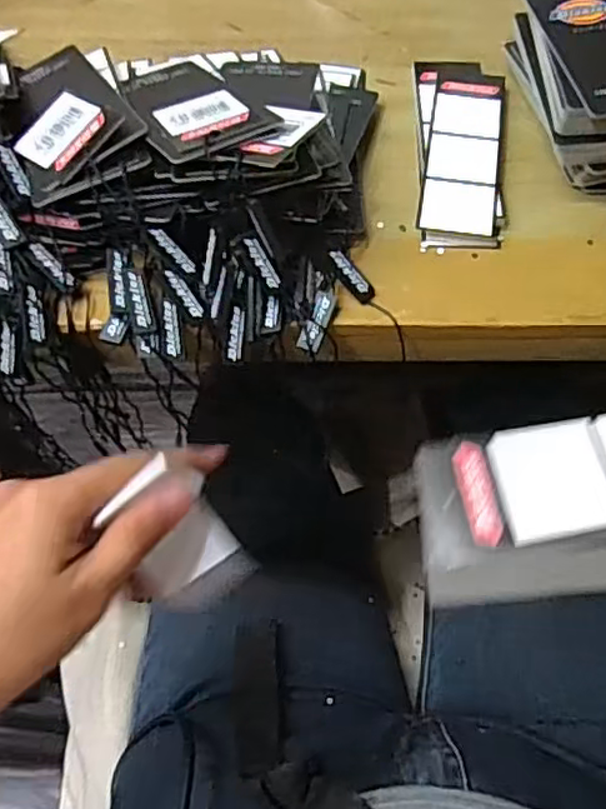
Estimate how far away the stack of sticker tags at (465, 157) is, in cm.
37.2
